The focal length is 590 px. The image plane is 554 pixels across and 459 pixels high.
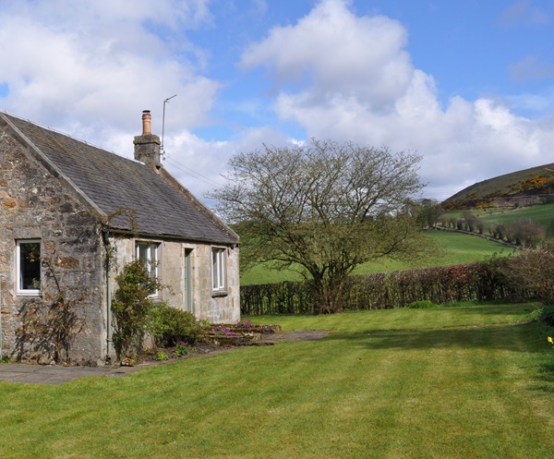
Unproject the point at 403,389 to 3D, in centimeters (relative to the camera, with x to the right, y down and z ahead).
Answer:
(193, 244, 895)

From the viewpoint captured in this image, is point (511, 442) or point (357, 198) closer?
point (511, 442)

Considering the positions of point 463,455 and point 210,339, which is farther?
point 210,339

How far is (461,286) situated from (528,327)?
45.2ft

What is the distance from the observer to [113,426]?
7844 millimetres

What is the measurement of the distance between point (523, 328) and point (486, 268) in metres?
13.5

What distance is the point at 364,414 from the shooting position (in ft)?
25.2

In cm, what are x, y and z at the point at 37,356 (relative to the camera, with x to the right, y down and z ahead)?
(-549, 290, 1342)

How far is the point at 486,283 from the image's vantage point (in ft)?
94.6

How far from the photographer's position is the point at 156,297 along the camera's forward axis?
51.1 feet

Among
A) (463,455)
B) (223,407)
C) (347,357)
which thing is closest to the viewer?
(463,455)

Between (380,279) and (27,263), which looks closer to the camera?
(27,263)

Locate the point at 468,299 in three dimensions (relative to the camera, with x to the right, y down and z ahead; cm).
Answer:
(953, 349, 2916)

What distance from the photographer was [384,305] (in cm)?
2942

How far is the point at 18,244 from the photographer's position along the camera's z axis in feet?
45.7

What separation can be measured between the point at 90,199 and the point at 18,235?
6.67ft

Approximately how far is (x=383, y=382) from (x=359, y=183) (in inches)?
733

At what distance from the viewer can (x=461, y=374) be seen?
975cm

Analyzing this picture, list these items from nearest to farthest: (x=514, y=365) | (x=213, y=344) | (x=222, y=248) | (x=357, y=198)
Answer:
(x=514, y=365) → (x=213, y=344) → (x=222, y=248) → (x=357, y=198)

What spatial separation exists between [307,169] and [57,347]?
1605 centimetres

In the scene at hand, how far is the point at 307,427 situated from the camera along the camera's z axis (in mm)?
7266

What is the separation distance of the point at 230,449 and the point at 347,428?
4.85 ft

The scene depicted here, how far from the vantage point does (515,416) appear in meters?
7.18
